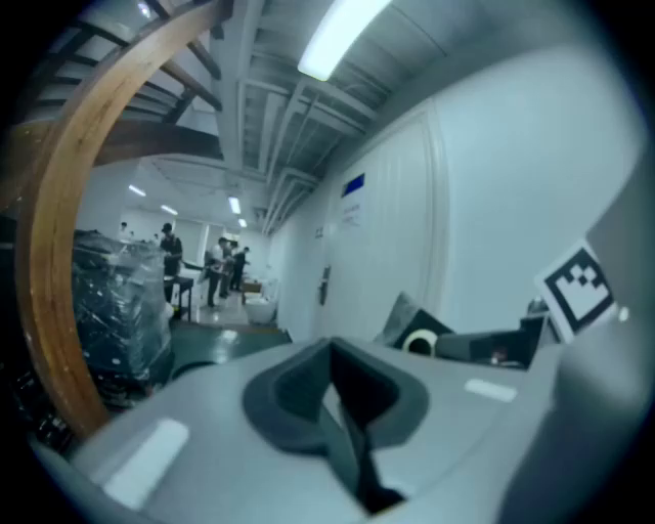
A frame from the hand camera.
Q: Who's closer to the camera, the surface at (205, 296) or the surface at (278, 189)?
[A] the surface at (205, 296)
[B] the surface at (278, 189)
A: B
Q: What's the range from the camera to the surface at (252, 289)?
[A] 6.0 feet
[B] 27.4 feet
[C] 12.8 feet
[D] 2.8 feet
A: C
Q: Range to the surface at (315, 274)?
[A] 9.9 feet
[B] 5.0 feet
[C] 19.6 feet
A: B
Q: How far back is the surface at (214, 167) relative to the surface at (466, 329), as seen by the camera?
[A] 4.5 feet
[B] 3.0 feet
A: A
Q: How far does the surface at (227, 141) lie from the point of view of this shot?
[A] 6.3 feet
[B] 4.2 feet
A: B
Q: how far away is the surface at (252, 289) from the surface at (278, 189)
[A] 6.2 feet
[B] 9.3 feet
A: B
